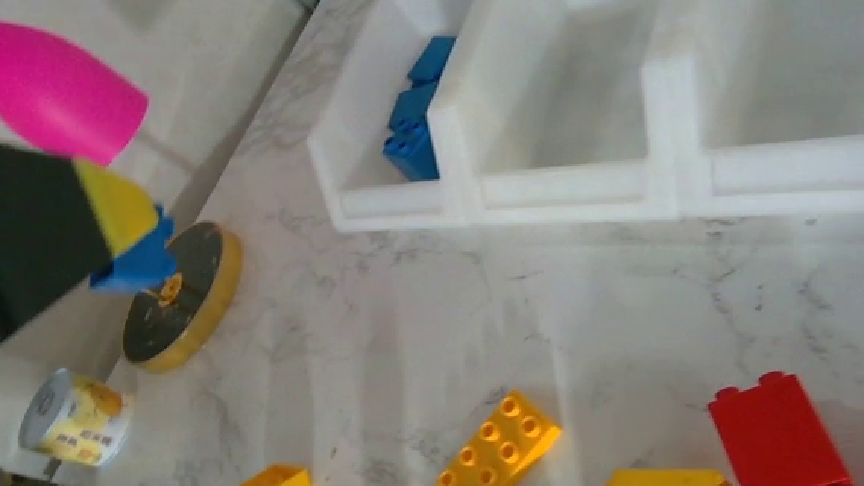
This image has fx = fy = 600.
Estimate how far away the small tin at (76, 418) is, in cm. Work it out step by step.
Actual span ~ 8.9 cm
Edge pixels: (31, 403), (124, 435)
Span in the image = sqrt((124 - 31)**2 + (435 - 403)**2) = 98 px
Distance from the camera = focal length * actual span / span in the image = 600 * 8.9 / 98 = 54.5 cm
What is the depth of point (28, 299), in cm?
17.9
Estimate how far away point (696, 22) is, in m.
0.240
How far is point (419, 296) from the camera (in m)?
0.386
